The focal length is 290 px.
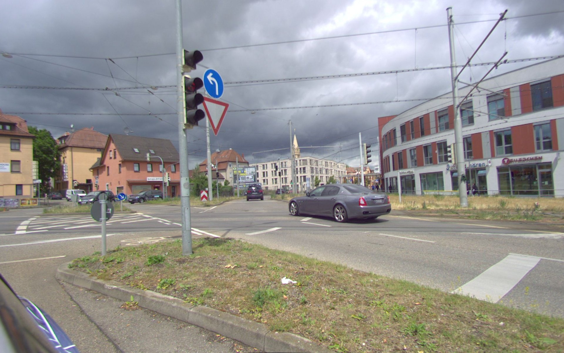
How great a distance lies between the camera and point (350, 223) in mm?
10397

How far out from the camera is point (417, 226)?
10.1 m

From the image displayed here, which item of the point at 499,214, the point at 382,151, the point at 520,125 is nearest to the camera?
the point at 499,214

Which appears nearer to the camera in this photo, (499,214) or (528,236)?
(528,236)

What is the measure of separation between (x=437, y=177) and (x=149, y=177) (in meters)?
43.6

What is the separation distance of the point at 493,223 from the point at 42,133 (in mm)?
84634

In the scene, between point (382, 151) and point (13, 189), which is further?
point (382, 151)

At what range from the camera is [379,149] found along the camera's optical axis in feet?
232

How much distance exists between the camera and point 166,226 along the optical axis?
11.4 metres

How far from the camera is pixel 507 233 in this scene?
8312mm

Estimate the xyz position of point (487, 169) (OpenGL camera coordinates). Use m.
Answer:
(23.26, 0.64, -32.54)

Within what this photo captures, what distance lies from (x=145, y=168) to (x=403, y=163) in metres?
41.4

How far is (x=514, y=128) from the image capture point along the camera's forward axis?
3027 centimetres

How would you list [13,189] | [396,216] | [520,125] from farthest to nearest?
[13,189]
[520,125]
[396,216]

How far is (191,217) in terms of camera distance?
1469cm

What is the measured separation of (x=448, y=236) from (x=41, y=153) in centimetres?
7151

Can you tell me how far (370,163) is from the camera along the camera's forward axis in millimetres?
16059

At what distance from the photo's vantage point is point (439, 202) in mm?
21030

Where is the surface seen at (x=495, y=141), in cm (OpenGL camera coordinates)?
(2368, 355, -3190)

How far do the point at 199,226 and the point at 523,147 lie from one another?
111 ft

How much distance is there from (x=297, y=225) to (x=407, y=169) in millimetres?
39035

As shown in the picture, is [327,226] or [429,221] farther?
[429,221]

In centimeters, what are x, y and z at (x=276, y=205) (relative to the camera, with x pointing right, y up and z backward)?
(-7, -244, -2486)
